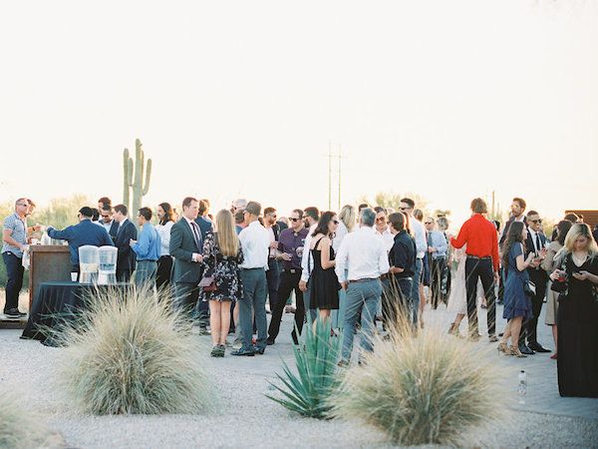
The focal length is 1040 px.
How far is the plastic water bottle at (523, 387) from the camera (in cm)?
979.7
